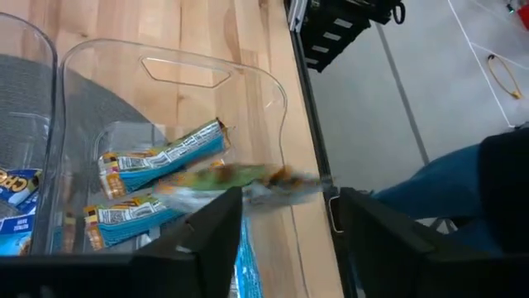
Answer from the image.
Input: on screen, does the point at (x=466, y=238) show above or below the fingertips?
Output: In the image, the point at (x=466, y=238) is below the fingertips.
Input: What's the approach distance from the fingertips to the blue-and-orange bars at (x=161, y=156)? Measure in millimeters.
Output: 143 mm in the pointing direction.
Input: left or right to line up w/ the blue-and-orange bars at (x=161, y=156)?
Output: Confirmed: left.
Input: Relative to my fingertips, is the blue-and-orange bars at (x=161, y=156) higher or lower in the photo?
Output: In the photo, the blue-and-orange bars at (x=161, y=156) appears higher than the fingertips.
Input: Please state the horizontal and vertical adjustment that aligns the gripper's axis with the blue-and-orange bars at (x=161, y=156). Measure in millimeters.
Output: It's 112 mm to the left and 36 mm down.
